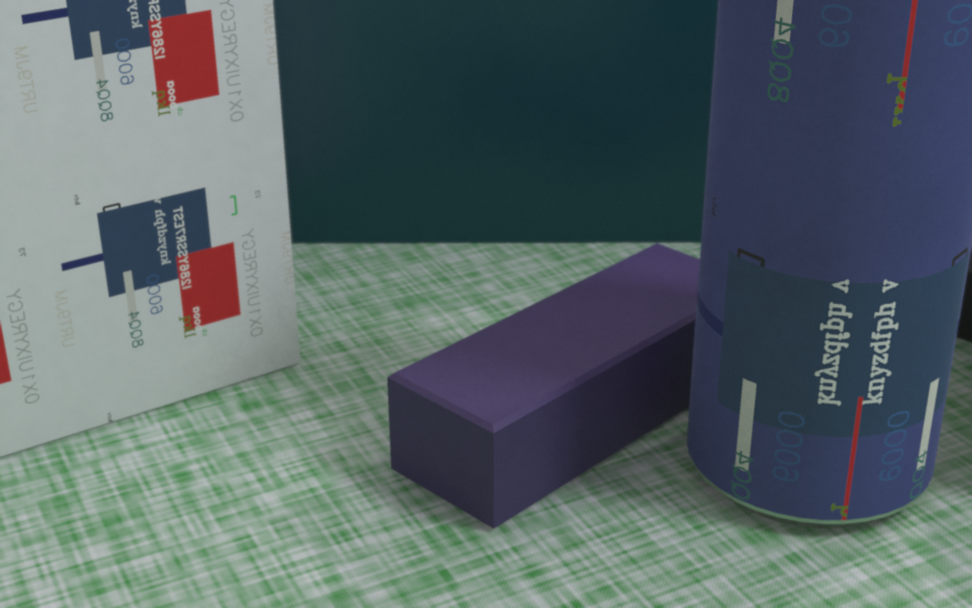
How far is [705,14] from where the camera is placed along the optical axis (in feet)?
1.27

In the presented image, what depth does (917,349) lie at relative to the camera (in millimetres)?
274

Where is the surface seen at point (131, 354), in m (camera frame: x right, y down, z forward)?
(-0.082, 0.012, 0.327)

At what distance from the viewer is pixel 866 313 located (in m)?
0.27

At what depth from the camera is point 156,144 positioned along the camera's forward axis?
0.31 metres

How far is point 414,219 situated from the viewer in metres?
0.41

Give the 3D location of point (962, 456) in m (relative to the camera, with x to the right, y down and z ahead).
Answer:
(0.107, 0.034, 0.318)

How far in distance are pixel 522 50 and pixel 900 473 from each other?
164 millimetres

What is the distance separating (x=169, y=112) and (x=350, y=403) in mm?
81

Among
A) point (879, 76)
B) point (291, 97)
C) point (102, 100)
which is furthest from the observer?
point (291, 97)

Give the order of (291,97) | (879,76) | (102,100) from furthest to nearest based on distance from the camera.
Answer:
(291,97), (102,100), (879,76)

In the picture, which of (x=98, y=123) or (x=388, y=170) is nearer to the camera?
(x=98, y=123)

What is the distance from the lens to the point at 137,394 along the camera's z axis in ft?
1.09

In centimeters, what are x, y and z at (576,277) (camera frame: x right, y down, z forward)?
(2.5, -0.8, 39.8)

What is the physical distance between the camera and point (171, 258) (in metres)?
0.32

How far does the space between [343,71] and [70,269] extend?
4.47 inches

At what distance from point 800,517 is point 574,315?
0.227 ft

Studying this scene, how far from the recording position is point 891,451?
283mm

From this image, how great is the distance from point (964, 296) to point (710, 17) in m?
0.10

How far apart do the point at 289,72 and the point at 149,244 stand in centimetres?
9.4

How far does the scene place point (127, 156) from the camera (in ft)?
1.01

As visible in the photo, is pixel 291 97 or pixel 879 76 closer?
pixel 879 76

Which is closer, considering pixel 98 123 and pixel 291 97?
pixel 98 123
